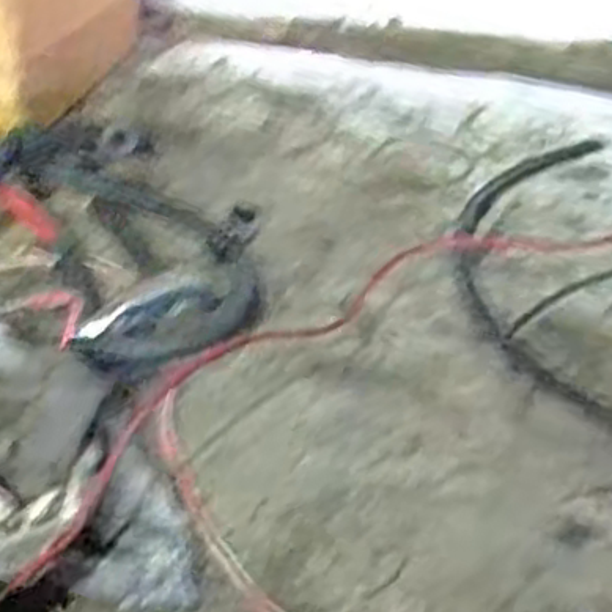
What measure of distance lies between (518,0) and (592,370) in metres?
0.370

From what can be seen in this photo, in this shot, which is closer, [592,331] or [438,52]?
[592,331]

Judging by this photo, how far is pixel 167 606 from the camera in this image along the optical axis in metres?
0.419

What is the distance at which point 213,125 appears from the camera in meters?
0.783

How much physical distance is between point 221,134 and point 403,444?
1.141 ft

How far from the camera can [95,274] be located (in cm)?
60.7

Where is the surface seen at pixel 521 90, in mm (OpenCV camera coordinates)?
(169, -171, 827)

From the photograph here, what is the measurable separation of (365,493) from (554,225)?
26.4cm

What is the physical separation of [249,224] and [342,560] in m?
0.252

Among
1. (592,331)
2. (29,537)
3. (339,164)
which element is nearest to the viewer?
(29,537)

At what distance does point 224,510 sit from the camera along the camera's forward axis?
47.0cm

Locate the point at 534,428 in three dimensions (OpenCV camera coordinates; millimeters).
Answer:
(110, 59, 519)

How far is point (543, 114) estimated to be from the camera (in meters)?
0.793

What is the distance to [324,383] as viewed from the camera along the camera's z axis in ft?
1.778

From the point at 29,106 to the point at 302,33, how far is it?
0.255 metres

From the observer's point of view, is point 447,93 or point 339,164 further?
point 447,93

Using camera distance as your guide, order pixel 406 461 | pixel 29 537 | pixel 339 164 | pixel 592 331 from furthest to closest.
pixel 339 164
pixel 592 331
pixel 406 461
pixel 29 537

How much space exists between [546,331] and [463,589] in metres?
0.186

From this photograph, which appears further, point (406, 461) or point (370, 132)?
point (370, 132)

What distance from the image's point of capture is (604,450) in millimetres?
511

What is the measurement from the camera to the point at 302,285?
1.970ft

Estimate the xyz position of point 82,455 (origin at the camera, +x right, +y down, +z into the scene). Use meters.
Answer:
(-0.098, 0.065, 0.444)

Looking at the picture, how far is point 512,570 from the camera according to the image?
45.2 cm
